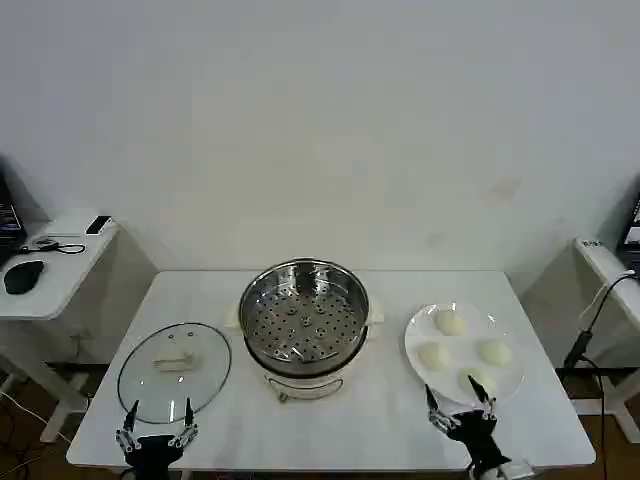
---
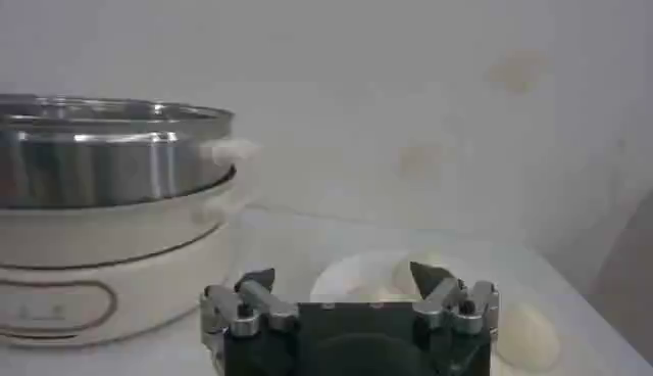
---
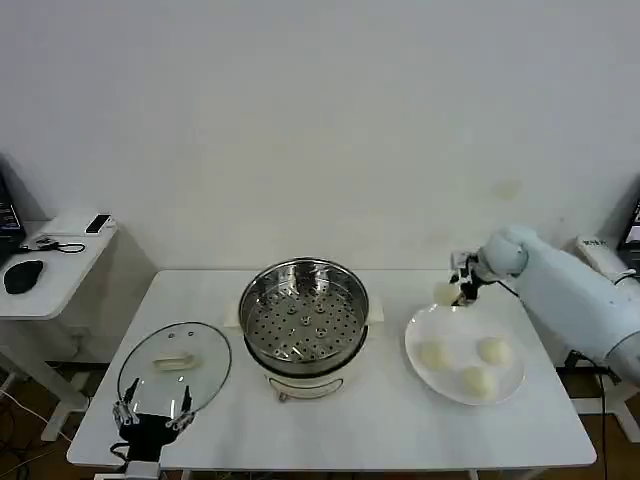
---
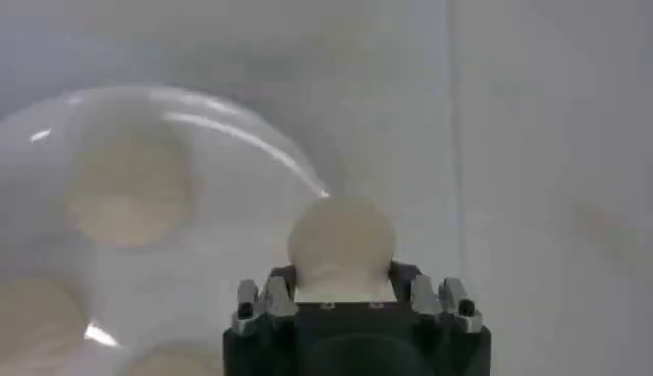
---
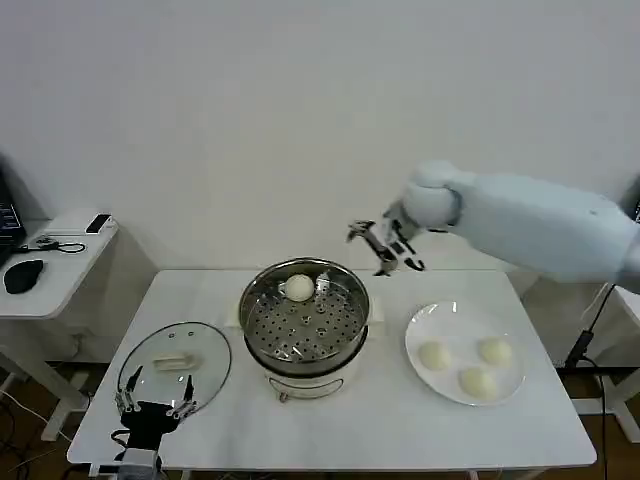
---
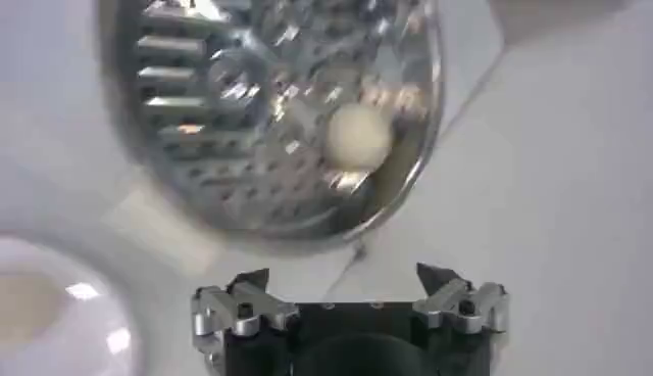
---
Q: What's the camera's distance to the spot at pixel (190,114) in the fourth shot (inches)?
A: About 10.6 in
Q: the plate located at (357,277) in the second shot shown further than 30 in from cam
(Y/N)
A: N
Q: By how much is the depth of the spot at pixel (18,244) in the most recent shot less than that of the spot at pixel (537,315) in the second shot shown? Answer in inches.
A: 2.4 in
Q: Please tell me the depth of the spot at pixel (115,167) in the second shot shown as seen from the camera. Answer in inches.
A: About 11.3 in
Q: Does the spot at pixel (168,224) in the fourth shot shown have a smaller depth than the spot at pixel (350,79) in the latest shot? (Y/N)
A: Y
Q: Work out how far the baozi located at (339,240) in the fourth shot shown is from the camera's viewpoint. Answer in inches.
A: About 7.5 in
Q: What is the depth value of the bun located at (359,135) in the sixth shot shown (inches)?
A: About 13.6 in
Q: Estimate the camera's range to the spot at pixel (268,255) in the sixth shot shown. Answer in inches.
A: About 19.1 in
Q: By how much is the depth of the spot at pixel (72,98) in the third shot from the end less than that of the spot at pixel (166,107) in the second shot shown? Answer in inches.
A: 10.5 in
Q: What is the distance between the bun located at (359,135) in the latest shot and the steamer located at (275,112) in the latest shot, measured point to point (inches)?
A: About 3.4 in
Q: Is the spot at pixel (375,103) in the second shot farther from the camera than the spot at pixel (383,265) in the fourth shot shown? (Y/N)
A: Y
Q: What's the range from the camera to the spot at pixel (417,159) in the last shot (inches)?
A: About 13.1 in
